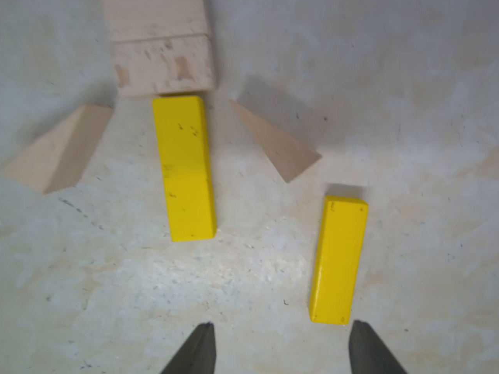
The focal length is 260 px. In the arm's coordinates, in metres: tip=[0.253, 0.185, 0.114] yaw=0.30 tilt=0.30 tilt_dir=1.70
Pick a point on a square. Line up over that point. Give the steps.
Square: pixel (159, 38)
Spot straight below the gripper: (279, 220)
Gap right in the picture: about -0.073 m
Gap up in the picture: about 0.114 m
Picture right, in the arm's axes = (cos(yaw), sin(yaw)) = (cos(0.30), sin(0.30)) = (0.955, 0.296)
Picture up, in the arm's axes = (-sin(yaw), cos(yaw)) = (-0.296, 0.955)
Move = gap right * picture right + gap up * picture up = -0.073 * (0.955, 0.296) + 0.114 * (-0.296, 0.955) = (-0.103, 0.087) m
Goal = tip + move = (0.253, 0.185) + (-0.103, 0.087) = (0.150, 0.272) m
Distance to move = sqrt((-0.103)^2 + 0.087^2) = 0.135 m
Lined up already (within 0.02 m)? 0.135 >= 0.02, so no
